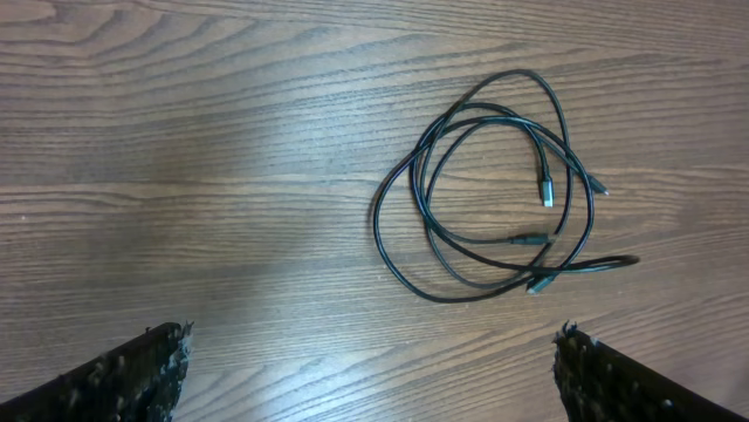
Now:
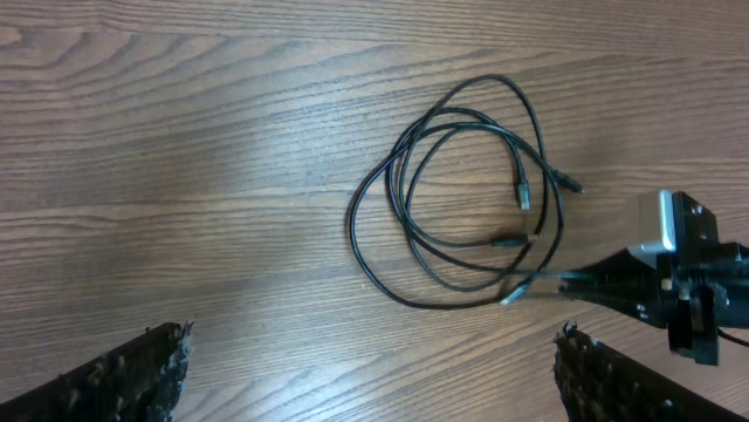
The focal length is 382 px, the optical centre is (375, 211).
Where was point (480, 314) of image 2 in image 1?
[495, 312]
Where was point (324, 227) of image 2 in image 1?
[343, 216]
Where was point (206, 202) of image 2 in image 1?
[228, 185]
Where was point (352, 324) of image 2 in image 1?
[366, 314]
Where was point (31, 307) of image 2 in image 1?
[55, 280]
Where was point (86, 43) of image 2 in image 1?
[117, 21]
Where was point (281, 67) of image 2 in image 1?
[308, 52]
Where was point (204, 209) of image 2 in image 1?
[225, 192]
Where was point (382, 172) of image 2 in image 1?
[408, 164]
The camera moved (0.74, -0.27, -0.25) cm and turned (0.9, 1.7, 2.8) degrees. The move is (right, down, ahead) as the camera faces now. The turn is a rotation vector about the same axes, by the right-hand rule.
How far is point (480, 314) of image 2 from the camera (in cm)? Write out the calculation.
In image 1: (495, 312)
Lens distortion: small
With the camera's turn undone = (495, 312) rotated by (-0.9, -1.7, -2.8) degrees = (488, 312)
Parallax in x = 488 - 480 = 8 px, too small to triangulate
Depth ≈ 39.1 cm
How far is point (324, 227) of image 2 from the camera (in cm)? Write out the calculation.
In image 1: (343, 216)
Lens distortion: small
With the camera's turn undone = (343, 216) rotated by (-0.9, -1.7, -2.8) degrees = (332, 224)
Parallax in x = 332 - 324 = 8 px, too small to triangulate
Depth ≈ 33.1 cm
